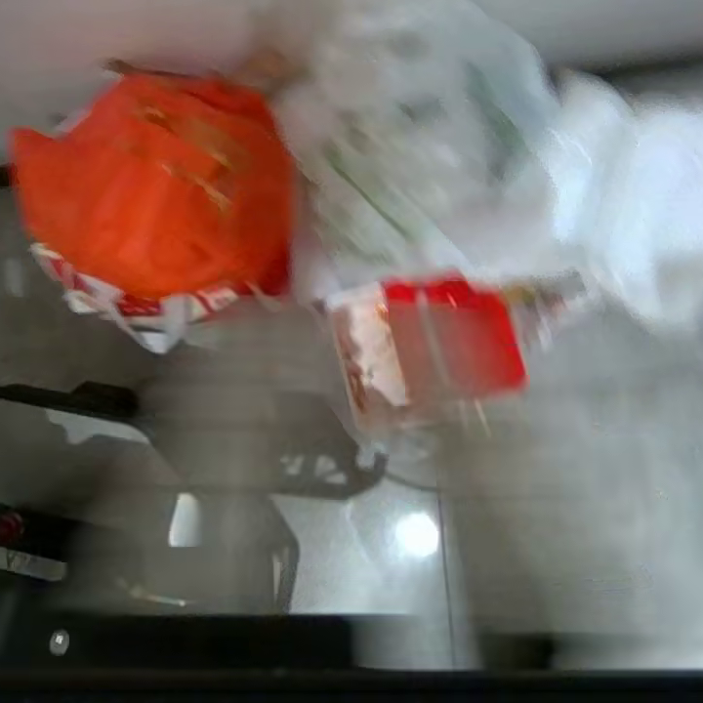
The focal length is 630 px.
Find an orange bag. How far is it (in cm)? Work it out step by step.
Location: (156, 191)
Edge pixels: (18, 191), (292, 182)
Span in pixels = sqrt((292 - 18)^2 + (191 - 182)^2) = 274 px
Actual span ≈ 24.6 cm
Distance from the camera = focal length * actual span / span in pixels = 630 * 24.6 / 274 = 56.6 cm
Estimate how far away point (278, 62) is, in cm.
57.8
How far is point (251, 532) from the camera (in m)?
0.817
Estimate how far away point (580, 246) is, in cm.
64.2
